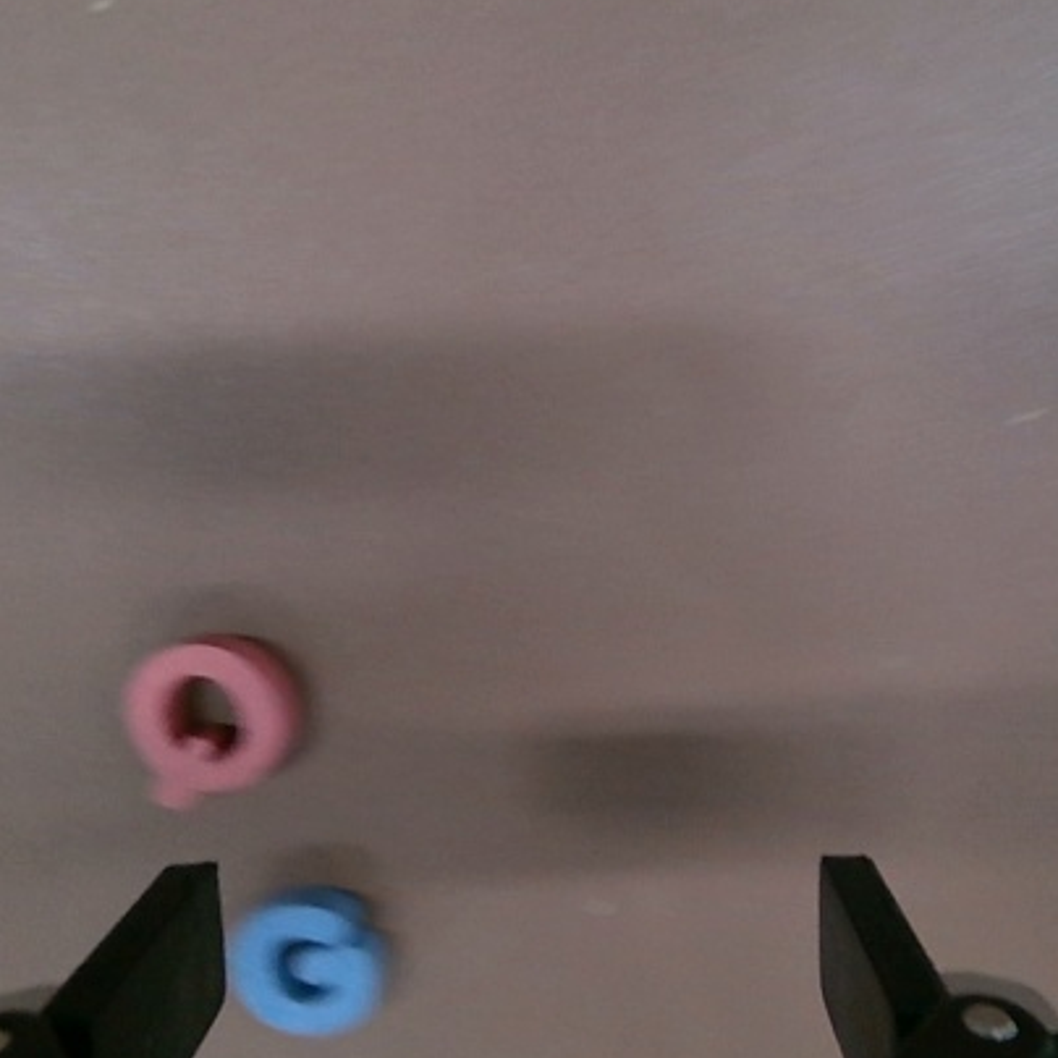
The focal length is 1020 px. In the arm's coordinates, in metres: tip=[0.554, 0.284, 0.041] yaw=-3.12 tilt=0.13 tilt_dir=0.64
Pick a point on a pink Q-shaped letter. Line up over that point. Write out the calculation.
Pink Q-shaped letter: at (195, 763)
Going straight down, the gripper lands at: (556, 754)
Error right in the picture ≈ -0.074 m
Error up in the picture ≈ -0.001 m
Picture right, in the arm's axes = (cos(yaw), sin(yaw)) = (cos(-3.12), sin(-3.12)) = (-1.000, -0.022)
Picture up, in the arm's axes = (-sin(yaw), cos(yaw)) = (0.022, -1.000)
Move = error right × picture right + error up × picture up = -0.074 × (-1.000, -0.022) + (-0.001) × (0.022, -1.000) = (0.074, 0.003) m
Target = tip + move = (0.554, 0.284) + (0.074, 0.003) = (0.628, 0.287) m
Distance to move = √(0.074² + 0.003²) = 0.074 m
Lined up before moving (within 0.02 m)? 0.074 ≥ 0.02, so no
